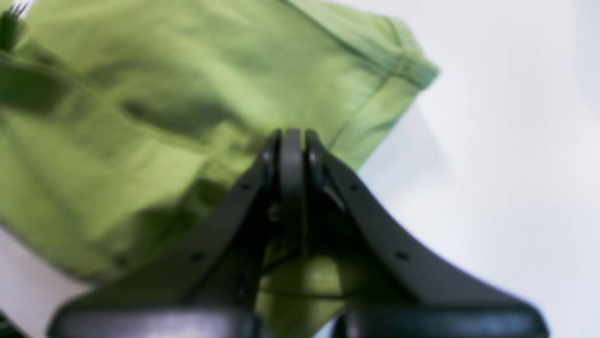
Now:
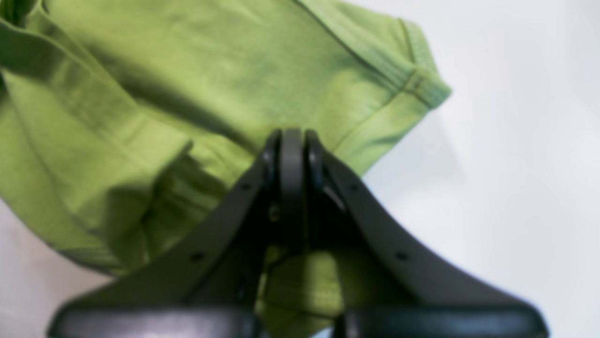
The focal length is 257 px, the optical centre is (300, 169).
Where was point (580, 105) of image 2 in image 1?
[573, 112]
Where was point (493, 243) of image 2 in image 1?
[491, 234]
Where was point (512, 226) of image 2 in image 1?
[508, 219]
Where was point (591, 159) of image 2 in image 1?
[582, 161]
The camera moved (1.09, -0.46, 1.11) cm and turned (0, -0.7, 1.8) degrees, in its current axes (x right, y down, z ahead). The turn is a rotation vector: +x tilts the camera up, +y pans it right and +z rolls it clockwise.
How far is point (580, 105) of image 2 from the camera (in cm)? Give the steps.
Same point in image 1: (573, 112)
Lens distortion: small
Corrected for the turn = (573, 112) rotated by (0, 0.7, -1.8) degrees = (578, 103)
Disparity in x = 578 - 580 = -2 px, too small to triangulate
Estimated depth ≈ 13.6 cm
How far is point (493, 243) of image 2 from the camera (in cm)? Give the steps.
Same point in image 1: (491, 234)
Lens distortion: small
Corrected for the turn = (491, 234) rotated by (0, 0.7, -1.8) degrees = (498, 228)
Disparity in y = 228 - 243 = -15 px
Pixels from centre = 228 - 169 = 59 px
Depth = (focal length * move down - pixels from centre * move ahead) / disparity = (257 * (-0.46) - 59 * 1.11) / (-15) = (-118.22 - 65.49) / (-15) = -183.71 / (-15) = 12.2 cm
